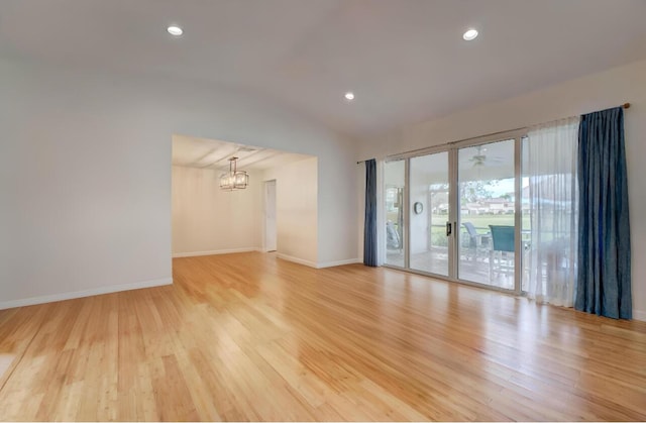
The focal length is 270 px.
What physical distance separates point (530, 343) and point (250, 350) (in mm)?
2622

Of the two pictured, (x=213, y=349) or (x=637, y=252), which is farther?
(x=637, y=252)

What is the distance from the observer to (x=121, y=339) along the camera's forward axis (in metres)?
2.61

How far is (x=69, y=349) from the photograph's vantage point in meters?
2.41

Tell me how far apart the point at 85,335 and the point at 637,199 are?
20.4ft

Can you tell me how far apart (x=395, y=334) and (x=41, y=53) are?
18.0ft

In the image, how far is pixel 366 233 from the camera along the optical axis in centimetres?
619

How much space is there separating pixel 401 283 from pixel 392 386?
290cm

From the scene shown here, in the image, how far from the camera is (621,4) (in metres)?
2.52

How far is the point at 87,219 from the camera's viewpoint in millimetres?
3908

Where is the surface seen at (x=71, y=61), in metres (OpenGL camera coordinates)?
(-3.43, 2.05, -3.65)

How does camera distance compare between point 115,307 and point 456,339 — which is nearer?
point 456,339

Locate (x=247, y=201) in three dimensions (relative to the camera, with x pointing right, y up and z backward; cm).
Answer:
(-239, 32, -852)

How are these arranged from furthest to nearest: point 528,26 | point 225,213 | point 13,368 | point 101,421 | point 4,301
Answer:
point 225,213
point 4,301
point 528,26
point 13,368
point 101,421

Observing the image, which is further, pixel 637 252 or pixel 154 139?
pixel 154 139

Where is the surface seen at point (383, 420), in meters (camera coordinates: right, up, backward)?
(0.36, -1.24, -1.59)

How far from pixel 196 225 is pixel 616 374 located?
8.11 metres

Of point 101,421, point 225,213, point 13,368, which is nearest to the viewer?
point 101,421

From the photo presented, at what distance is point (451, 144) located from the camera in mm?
4758

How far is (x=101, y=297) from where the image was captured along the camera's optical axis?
12.7 feet

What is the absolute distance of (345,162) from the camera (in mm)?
6465

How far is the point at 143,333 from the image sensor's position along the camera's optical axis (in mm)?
2740

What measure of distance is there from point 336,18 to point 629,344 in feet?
14.6
